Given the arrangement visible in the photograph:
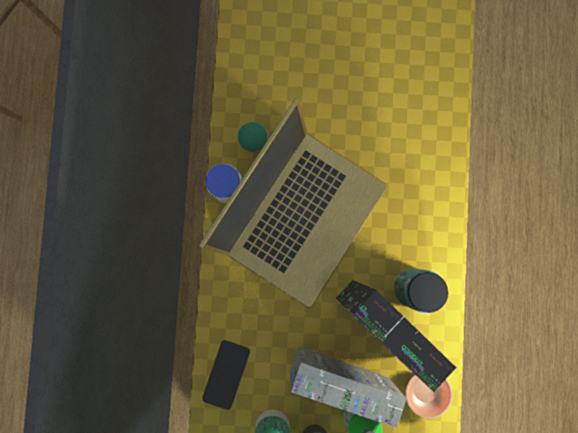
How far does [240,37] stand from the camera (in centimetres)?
114.2

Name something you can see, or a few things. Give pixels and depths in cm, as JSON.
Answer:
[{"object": "box", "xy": [396, 334], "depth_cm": 82.7}]

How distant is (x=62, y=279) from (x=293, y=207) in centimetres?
49.6

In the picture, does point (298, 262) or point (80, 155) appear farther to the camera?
point (298, 262)

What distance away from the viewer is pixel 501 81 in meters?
2.099

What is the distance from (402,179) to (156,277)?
919 mm

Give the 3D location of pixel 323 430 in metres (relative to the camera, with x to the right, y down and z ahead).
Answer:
(0.074, 0.457, 1.038)

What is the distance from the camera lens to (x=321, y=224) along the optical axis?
110.3 cm

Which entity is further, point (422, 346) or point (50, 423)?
point (50, 423)

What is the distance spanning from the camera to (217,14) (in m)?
2.101

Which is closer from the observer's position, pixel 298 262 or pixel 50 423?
pixel 50 423

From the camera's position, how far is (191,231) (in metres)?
2.035

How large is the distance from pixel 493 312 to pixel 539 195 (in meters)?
0.535

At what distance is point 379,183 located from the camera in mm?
1111

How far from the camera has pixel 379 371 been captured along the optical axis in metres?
1.094

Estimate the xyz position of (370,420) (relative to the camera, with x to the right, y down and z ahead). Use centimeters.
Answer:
(16.2, 40.6, 96.8)

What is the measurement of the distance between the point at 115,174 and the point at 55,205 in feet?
1.005

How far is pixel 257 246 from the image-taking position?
1097 mm
